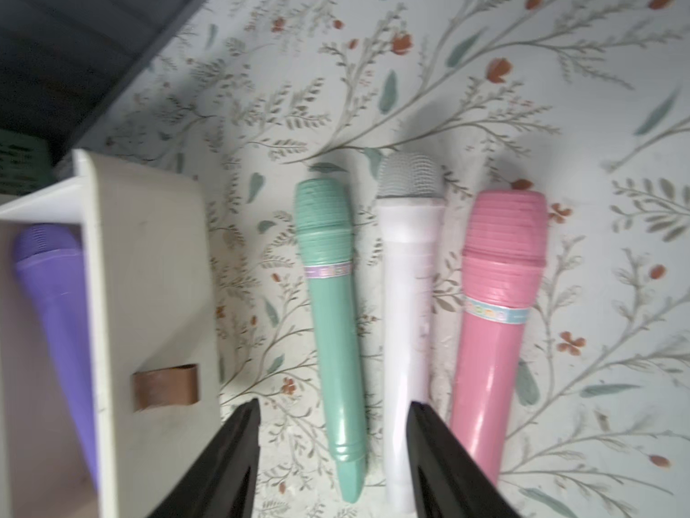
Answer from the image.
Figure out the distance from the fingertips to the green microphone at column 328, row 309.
13.8 centimetres.
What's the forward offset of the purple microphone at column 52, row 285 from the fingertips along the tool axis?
14.2 centimetres.
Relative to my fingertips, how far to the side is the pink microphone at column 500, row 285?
Right 9.2 centimetres.
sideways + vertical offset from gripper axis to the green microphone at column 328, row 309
Left 0.8 centimetres / down 5.6 centimetres.
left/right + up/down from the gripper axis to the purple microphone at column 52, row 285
Left 23.2 centimetres / down 4.8 centimetres.
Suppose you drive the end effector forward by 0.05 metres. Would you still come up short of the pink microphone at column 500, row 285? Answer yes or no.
Yes.
